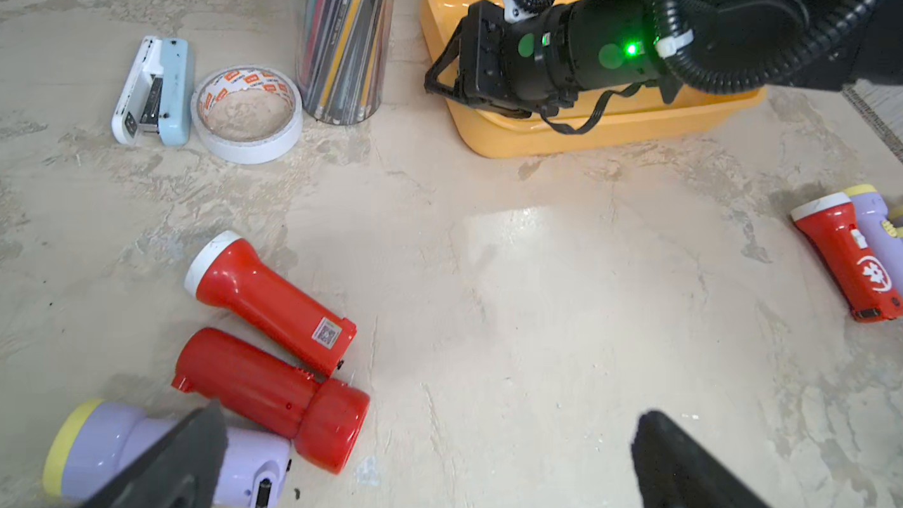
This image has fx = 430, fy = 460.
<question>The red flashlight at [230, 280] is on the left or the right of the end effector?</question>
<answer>left</answer>
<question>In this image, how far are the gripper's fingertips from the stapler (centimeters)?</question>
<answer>37.6 cm</answer>
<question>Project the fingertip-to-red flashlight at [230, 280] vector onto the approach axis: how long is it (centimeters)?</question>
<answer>16.8 cm</answer>
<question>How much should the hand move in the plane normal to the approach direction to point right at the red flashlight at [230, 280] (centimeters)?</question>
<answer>left by 13.7 cm and down by 8.9 cm</answer>
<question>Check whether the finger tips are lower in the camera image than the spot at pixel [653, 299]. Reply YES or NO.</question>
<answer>YES</answer>
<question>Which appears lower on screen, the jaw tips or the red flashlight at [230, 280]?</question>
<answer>the jaw tips</answer>
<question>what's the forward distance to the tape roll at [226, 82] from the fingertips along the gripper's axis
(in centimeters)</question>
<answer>33.3 cm</answer>
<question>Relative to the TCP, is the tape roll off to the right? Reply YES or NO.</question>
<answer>NO</answer>
